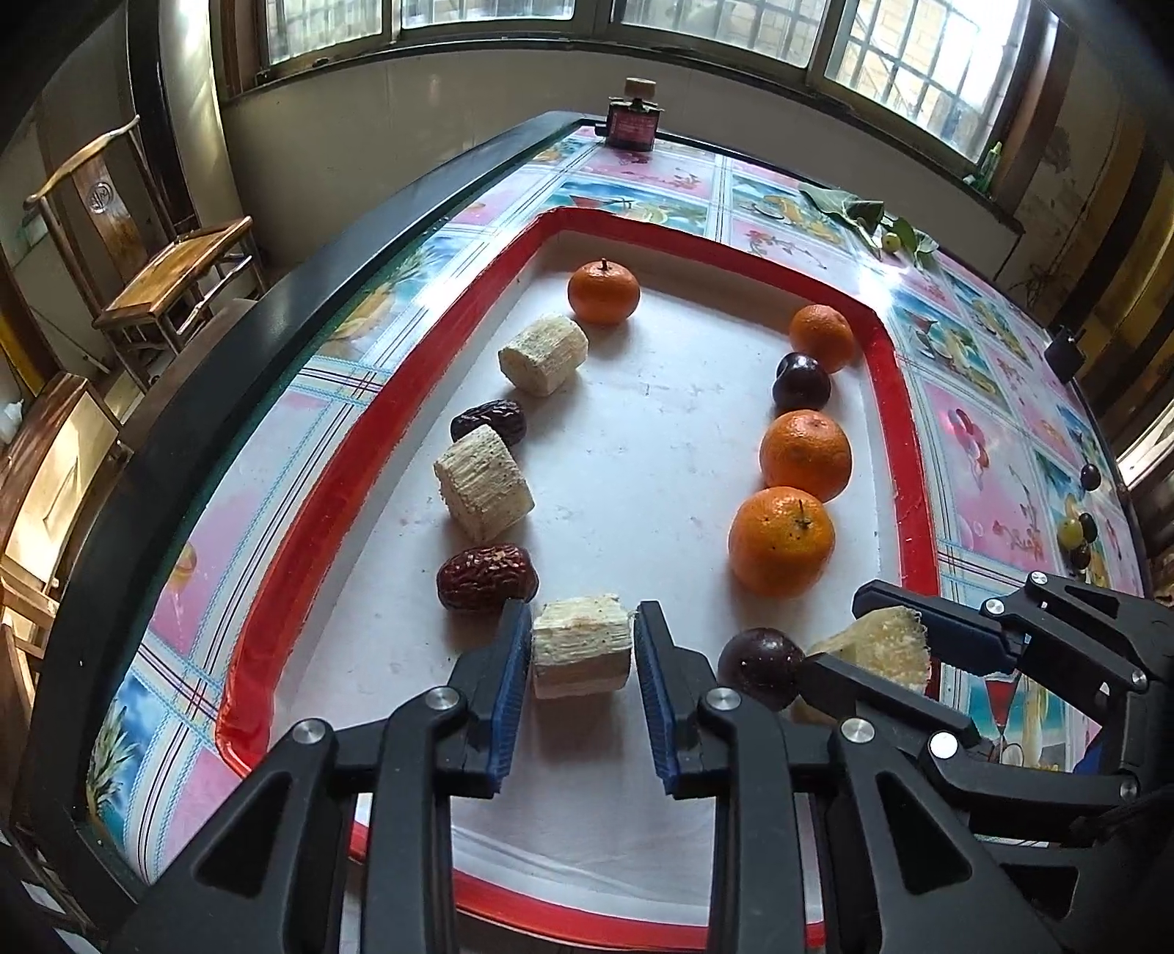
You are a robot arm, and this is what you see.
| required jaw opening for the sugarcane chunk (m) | 0.024 |
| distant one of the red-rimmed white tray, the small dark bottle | small dark bottle |
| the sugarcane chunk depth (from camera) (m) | 0.105 |
